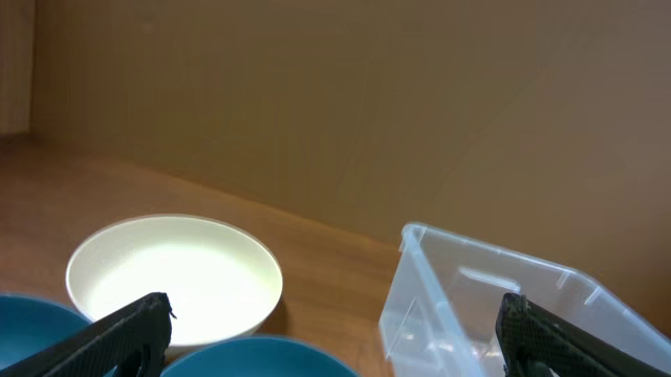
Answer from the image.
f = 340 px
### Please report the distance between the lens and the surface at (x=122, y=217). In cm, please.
Approximately 47.2 centimetres.

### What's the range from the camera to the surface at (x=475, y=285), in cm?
46.0 centimetres from the camera.

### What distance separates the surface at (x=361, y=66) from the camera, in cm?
55.0 centimetres.

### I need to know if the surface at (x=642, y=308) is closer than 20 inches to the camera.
No.

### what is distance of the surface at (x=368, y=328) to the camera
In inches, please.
16.9 inches.

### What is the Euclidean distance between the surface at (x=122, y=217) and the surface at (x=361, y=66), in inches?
~16.6 inches

